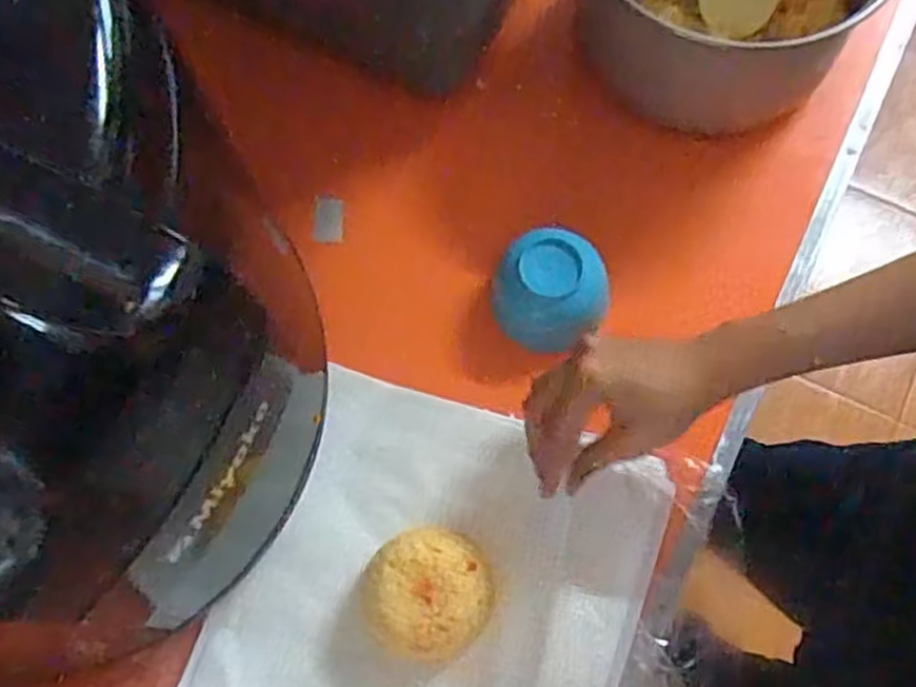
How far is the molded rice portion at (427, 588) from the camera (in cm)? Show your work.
Edge pixels: (427, 526), (427, 667)
Actual span ≈ 9.3 cm
Span in pixels = 667 − 526 = 141 px
Focal length ≈ 820 px
Depth = focal length × actual span / span in pixels = 820 × 9.3 / 141 = 54.1 cm
